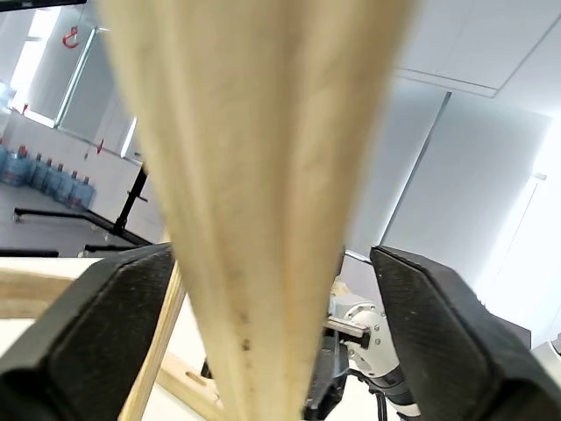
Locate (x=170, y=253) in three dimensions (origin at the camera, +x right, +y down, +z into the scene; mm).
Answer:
(-36, 8, 87)

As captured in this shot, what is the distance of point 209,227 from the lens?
0.065 m

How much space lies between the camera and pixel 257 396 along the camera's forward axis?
9.6 cm

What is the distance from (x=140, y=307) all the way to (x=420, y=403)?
77 millimetres

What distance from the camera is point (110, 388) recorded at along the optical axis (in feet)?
0.198

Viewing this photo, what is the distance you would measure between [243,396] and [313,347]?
0.035 m

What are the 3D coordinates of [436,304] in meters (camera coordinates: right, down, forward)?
(0.036, 0.017, 0.062)

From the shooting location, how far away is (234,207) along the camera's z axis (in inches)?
2.35

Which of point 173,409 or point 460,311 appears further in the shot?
point 173,409

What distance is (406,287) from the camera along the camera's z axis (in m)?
0.076

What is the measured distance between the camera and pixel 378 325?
0.259 m

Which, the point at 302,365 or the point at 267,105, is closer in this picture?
the point at 267,105

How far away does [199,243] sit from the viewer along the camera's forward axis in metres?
0.069

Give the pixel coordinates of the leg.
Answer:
(255, 201)

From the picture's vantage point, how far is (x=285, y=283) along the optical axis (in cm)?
7.2

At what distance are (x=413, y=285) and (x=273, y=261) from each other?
39mm

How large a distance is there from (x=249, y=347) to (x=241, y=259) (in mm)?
34
